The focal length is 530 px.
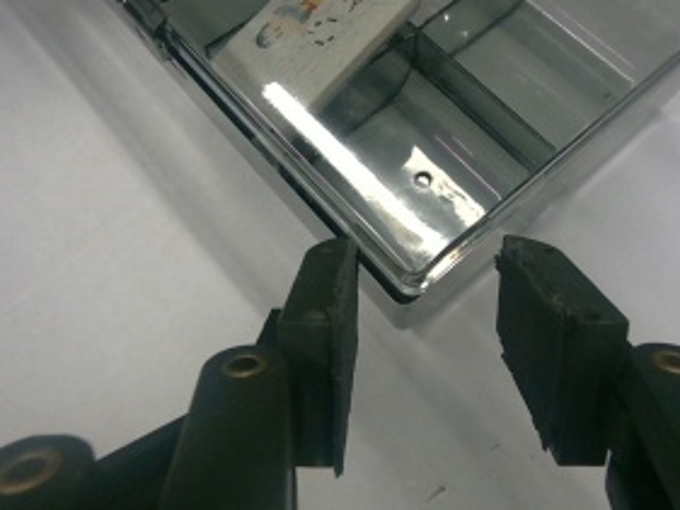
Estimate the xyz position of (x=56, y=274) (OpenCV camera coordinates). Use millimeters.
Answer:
(-84, 6, 164)

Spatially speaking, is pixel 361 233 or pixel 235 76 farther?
pixel 235 76

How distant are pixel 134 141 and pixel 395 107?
0.283 feet

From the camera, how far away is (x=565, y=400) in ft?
0.236

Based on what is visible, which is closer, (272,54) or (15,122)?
(272,54)

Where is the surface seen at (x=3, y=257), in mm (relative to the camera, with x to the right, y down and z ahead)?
(-101, 1, 168)

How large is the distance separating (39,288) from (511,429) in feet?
0.465

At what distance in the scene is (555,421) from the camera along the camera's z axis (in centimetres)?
7.4

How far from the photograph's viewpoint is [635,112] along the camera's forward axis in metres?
0.122

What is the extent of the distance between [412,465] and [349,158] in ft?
0.304

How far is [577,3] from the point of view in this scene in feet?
0.584

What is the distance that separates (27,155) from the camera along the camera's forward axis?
17.9 centimetres

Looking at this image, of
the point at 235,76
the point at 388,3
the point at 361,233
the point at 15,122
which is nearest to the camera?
the point at 361,233

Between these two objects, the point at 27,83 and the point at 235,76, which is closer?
the point at 235,76

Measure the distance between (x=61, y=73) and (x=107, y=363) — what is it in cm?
10.4

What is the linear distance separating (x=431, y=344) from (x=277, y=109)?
76 mm

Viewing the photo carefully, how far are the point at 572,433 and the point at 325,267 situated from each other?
45 mm

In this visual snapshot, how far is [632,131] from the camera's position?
162mm

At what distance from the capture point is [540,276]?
0.268 ft

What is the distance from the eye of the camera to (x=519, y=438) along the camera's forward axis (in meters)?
0.137

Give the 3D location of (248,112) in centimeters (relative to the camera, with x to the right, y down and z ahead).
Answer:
(-2.1, -3.3, 12.3)

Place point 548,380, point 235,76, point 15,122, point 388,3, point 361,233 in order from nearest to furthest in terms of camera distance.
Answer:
point 548,380, point 361,233, point 388,3, point 235,76, point 15,122

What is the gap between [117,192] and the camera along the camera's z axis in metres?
0.172
